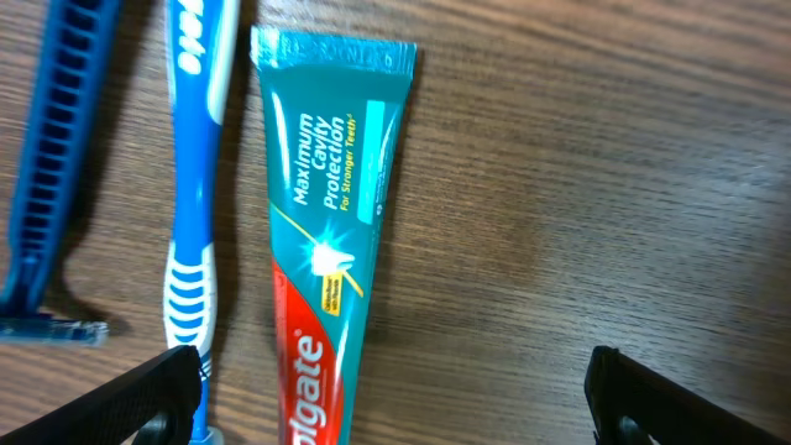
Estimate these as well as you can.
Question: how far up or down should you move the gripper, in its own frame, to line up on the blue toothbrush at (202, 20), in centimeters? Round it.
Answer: The gripper's vertical error to the blue toothbrush at (202, 20), expressed in its own frame, is 7 centimeters up.

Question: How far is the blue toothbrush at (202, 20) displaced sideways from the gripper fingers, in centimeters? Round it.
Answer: The left-right offset of the blue toothbrush at (202, 20) with respect to the end effector is 4 centimeters left.

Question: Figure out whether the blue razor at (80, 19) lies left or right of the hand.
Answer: To bring the tool in line with the blue razor at (80, 19), nudge it left.

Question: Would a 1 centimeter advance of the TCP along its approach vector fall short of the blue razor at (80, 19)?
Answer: yes

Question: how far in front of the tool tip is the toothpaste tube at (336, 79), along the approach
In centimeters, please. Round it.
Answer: To be level with the toothpaste tube at (336, 79), the gripper must still advance 2 centimeters.

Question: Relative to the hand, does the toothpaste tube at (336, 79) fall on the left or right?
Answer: In this image, the toothpaste tube at (336, 79) sits on the gripper's left.

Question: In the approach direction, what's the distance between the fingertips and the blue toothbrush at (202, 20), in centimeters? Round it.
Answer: The remaining forward travel before the fingers are even with the blue toothbrush at (202, 20) is 2 centimeters.

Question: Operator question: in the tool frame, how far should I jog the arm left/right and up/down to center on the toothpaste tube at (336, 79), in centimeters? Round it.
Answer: The alignment correction needed for the toothpaste tube at (336, 79) in the gripper frame is 1 centimeter left and 6 centimeters up.

